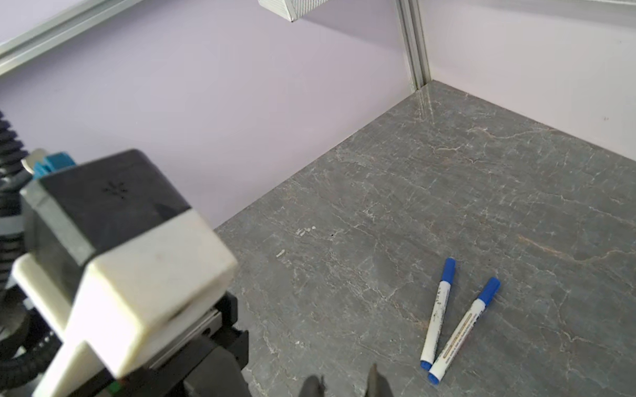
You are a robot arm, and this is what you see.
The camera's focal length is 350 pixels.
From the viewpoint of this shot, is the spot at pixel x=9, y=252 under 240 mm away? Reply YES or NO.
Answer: YES.
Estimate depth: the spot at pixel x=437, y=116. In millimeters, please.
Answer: 686 mm.
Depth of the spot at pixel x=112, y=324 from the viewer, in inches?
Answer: 3.4 in.
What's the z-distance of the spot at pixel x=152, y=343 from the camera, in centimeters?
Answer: 8.9 cm.
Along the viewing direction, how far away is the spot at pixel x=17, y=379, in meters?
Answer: 0.132 m.
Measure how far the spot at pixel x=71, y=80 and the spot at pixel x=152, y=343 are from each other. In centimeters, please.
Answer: 60.5 cm.
